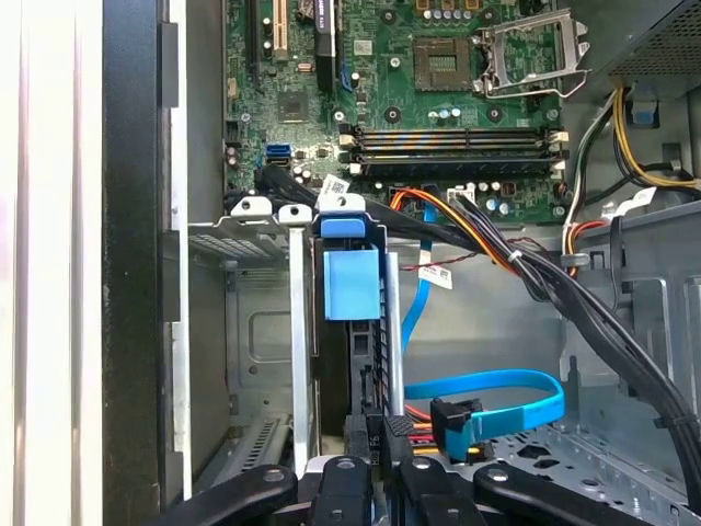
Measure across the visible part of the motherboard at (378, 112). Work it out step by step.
Real size ≈ 24.1 cm
Edge pixels: (227, 112), (559, 112)
Size in pixels = 559 − 227 = 332 px
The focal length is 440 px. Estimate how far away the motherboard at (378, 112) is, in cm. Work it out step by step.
Depth = focal length × real size / size in pixels = 440 × 24.1 / 332 = 31.9 cm
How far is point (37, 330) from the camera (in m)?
0.312
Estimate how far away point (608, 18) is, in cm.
27.3
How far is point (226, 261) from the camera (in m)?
0.308
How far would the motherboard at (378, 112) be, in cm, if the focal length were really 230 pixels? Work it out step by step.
Depth = focal length × real size / size in pixels = 230 × 24.1 / 332 = 16.7 cm
